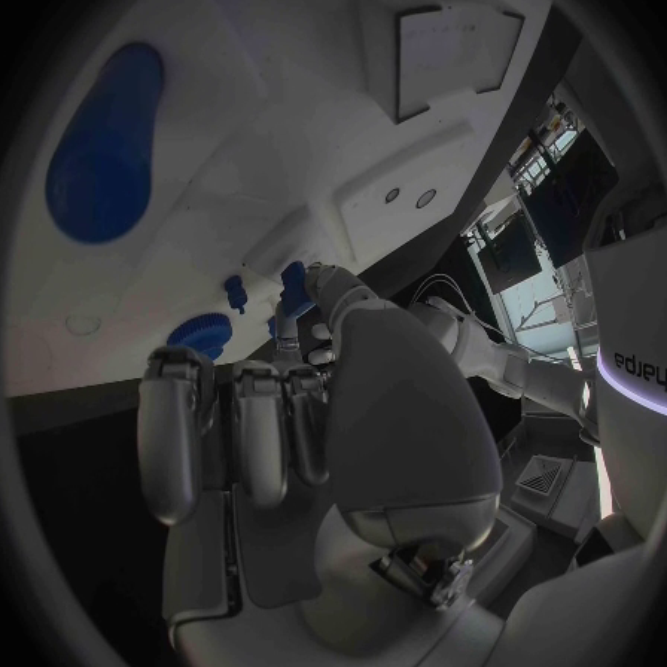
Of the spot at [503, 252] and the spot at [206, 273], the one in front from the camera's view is the spot at [206, 273].
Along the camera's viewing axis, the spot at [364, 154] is 3.8 inches out.
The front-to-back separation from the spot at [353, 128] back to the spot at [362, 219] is 2.6 inches.
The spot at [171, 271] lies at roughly 3.5 inches from the camera.
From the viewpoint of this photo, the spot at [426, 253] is 15.3 inches away.
